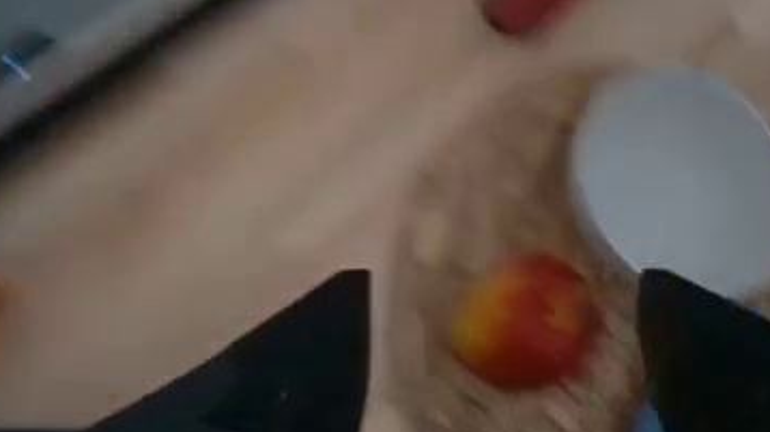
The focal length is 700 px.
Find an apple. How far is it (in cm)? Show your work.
Pixel: (525, 327)
Edges: (459, 358), (588, 294)
Size in the image = √((588 − 459)² + (358 − 294)²) = 144 px
True size ≈ 8.1 cm
Distance = focal length × true size ÷ size in the image = 700 × 8.1 ÷ 144 = 39.4 cm
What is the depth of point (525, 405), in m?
0.43
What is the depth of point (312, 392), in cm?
7.2
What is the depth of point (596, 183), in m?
0.46
